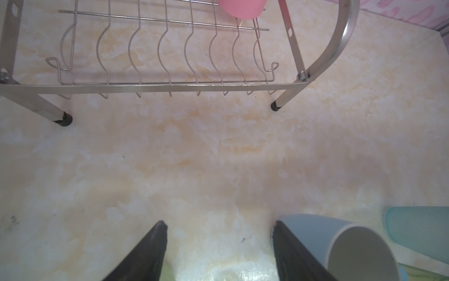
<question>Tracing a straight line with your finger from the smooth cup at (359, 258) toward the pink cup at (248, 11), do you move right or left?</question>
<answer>left</answer>
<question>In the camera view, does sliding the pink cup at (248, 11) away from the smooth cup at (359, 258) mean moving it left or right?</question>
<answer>left</answer>
